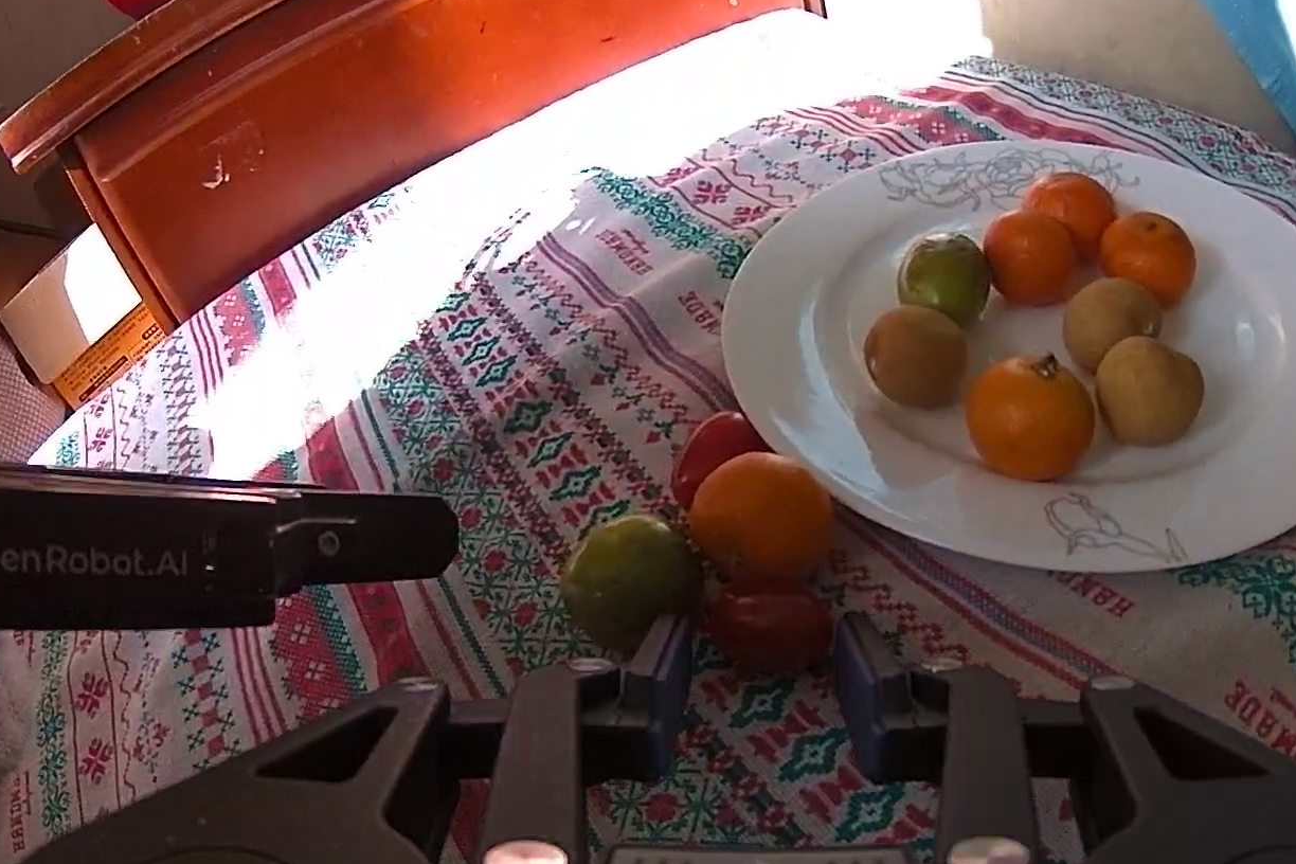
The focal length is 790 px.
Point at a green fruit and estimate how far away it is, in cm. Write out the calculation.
Position in the image: (629, 578)
Edges: (571, 622), (687, 537)
Size in the image = sqrt((687 - 571)**2 + (622 - 537)**2) = 144 px
True size ~ 3.3 cm
Depth = focal length * true size / size in the image = 790 * 3.3 / 144 = 18.1 cm
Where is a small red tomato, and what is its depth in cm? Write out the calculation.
Position in the image: (773, 626)
Edges: (770, 592), (770, 672)
Size in the image = 672 - 592 = 80 px
True size ~ 1.7 cm
Depth = focal length * true size / size in the image = 790 * 1.7 / 80 = 16.8 cm
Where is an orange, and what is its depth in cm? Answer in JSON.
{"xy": [759, 517], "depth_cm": 16.8}
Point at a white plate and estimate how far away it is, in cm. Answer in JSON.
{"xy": [1283, 359], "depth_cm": 19.1}
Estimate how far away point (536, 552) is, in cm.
20.8
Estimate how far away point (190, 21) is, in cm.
25.7
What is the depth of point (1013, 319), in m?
0.227
